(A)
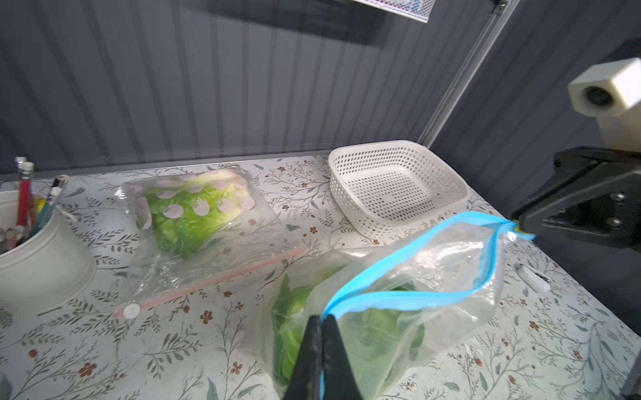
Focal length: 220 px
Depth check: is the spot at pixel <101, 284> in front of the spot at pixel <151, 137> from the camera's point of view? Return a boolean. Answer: true
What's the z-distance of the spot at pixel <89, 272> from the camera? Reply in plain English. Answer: Close to 318 mm.
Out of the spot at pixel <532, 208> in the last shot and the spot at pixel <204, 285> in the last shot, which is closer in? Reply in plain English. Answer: The spot at pixel <532, 208> in the last shot, by the look of it.
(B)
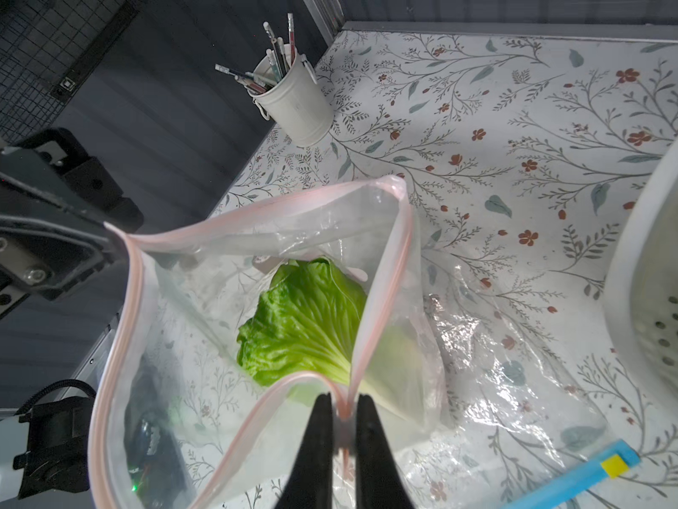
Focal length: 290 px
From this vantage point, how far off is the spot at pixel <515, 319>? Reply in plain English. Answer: 266 mm or so.
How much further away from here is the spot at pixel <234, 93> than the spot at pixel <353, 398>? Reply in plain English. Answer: Something like 487 mm.
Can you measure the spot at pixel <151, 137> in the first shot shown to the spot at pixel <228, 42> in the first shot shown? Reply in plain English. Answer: Estimated: 249 mm.
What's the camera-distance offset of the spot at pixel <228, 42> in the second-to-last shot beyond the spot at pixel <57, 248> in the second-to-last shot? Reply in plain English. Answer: It's 166 mm deeper.
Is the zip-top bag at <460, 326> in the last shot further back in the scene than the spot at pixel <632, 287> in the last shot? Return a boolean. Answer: true
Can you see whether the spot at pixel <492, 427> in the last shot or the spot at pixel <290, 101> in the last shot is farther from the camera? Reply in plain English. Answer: The spot at pixel <290, 101> in the last shot, I'd say.
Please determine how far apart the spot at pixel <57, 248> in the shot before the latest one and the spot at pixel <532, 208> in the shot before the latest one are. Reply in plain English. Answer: approx 502 mm
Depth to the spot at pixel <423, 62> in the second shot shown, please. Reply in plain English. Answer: 441 mm, roughly.
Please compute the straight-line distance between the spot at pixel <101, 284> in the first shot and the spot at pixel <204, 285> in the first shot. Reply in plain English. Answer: The distance is about 141 mm.
